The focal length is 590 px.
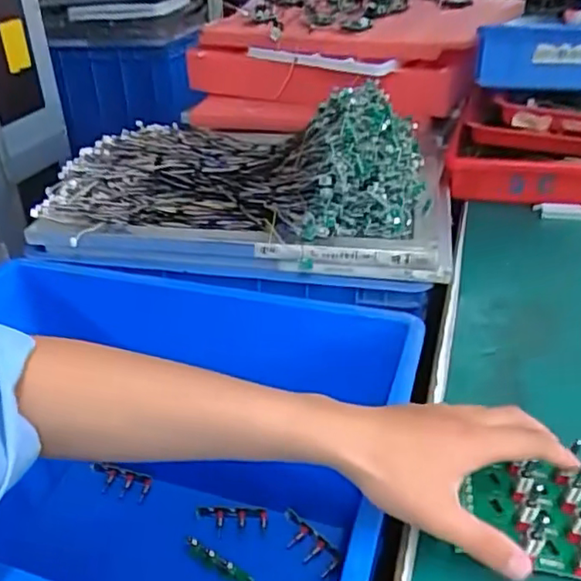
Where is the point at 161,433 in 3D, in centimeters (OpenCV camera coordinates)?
(-8.6, 9.5, 37.6)

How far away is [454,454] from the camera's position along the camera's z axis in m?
0.365

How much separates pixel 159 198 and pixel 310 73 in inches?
16.96

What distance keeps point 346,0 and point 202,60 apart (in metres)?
0.299

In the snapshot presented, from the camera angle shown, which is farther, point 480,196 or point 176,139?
point 176,139

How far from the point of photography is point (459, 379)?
54.5cm

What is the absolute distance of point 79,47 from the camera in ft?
7.791

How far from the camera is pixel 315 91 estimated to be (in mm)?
1115

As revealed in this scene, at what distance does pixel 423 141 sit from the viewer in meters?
1.106

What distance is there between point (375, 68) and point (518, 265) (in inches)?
19.01

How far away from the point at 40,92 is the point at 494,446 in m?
1.922

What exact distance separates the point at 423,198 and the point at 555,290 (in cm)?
19.8

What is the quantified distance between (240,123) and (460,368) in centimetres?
83.1

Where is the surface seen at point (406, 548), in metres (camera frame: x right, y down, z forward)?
(0.075, 0.170, 0.377)

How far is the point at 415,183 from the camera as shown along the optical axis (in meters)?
0.789

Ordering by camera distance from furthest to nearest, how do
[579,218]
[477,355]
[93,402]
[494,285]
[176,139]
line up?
[176,139]
[579,218]
[494,285]
[477,355]
[93,402]

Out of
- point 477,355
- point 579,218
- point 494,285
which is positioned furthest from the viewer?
point 579,218

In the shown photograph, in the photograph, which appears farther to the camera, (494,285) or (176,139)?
(176,139)

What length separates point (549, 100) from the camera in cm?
90.1

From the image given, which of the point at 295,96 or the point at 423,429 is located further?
the point at 295,96

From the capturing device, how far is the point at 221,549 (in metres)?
0.811

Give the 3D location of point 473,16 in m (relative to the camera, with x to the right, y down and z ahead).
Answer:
(0.324, -0.486, 1.177)

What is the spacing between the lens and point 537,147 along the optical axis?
0.863m
